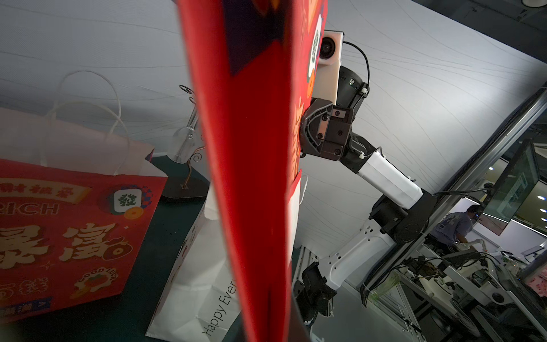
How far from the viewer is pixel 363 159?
36.9 cm

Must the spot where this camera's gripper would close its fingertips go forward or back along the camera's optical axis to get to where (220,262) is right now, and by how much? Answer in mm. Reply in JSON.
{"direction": "forward", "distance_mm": 236}

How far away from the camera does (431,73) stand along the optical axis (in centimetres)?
63.7

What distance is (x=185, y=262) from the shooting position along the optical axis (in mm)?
300

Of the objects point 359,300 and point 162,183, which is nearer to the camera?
point 162,183

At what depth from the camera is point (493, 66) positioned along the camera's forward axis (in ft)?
1.934

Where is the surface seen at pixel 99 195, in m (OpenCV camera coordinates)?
(-0.236, 0.040, 0.265)

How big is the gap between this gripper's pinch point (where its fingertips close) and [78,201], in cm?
30.1

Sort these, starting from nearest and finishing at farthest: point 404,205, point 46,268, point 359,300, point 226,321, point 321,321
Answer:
point 46,268 < point 226,321 < point 404,205 < point 321,321 < point 359,300

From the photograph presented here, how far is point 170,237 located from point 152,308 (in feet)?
0.576

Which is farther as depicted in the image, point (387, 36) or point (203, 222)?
point (387, 36)

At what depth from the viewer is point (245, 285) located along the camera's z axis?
7.0cm

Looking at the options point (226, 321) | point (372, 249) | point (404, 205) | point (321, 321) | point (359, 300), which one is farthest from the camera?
point (359, 300)

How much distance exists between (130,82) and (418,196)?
0.831 meters

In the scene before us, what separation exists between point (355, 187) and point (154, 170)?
2.275 ft

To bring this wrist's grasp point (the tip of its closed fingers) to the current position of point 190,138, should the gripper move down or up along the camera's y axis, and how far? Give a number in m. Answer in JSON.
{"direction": "up", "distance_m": 0.122}

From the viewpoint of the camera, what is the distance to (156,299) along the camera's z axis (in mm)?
402

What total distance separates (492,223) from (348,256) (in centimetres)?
38.2

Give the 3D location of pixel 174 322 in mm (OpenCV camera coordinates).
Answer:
(-172, 263, 342)

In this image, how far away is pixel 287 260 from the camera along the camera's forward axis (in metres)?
0.096

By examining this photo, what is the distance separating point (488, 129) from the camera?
24.11 inches

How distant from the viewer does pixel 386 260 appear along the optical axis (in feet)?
2.478

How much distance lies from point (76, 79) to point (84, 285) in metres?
0.456

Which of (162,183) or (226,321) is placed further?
(226,321)

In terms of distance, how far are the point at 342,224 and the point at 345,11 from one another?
0.756 meters

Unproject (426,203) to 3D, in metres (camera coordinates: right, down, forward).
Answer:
(0.343, 0.078, 0.419)

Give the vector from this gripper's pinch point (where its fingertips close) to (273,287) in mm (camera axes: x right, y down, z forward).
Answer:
(1, -4, -18)
